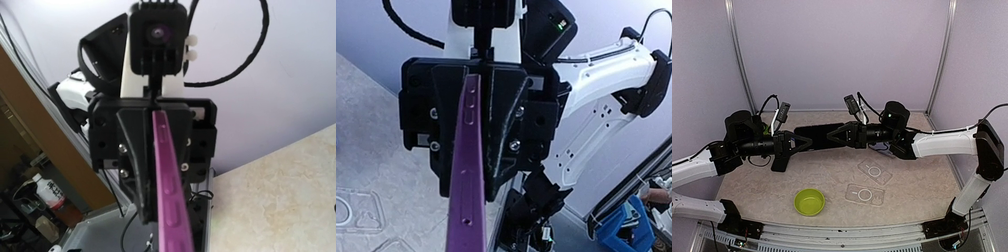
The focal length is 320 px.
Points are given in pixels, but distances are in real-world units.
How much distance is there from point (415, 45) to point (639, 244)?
2.784 ft

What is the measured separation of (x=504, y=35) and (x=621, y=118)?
39.0cm

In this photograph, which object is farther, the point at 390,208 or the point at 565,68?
the point at 390,208

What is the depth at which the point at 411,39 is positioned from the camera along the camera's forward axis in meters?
0.78

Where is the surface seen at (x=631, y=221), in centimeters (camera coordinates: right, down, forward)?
(37.9, 27.1, 84.5)

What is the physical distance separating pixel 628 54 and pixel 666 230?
3.797ft

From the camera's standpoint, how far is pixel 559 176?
575 mm

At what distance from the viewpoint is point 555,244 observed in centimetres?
69.0

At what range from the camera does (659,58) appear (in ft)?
1.47

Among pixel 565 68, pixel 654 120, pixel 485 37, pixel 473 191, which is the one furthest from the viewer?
pixel 654 120

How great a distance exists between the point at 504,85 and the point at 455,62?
37 mm

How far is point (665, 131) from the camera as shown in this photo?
76.2 centimetres

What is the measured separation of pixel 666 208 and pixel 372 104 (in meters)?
1.34

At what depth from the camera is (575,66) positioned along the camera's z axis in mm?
377

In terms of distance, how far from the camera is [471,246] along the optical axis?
7.2 cm

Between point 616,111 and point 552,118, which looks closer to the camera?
point 552,118

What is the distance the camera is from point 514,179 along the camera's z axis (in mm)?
815

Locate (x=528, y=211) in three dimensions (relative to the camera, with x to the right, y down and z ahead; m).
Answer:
(0.052, 0.171, 0.620)

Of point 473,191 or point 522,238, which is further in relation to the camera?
point 522,238

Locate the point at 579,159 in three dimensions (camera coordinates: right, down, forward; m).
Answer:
(0.139, 0.061, 0.565)

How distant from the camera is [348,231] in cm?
38.3

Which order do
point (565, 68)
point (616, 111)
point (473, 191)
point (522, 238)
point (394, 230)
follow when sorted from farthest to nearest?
1. point (522, 238)
2. point (616, 111)
3. point (394, 230)
4. point (565, 68)
5. point (473, 191)

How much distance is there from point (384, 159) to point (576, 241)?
523mm
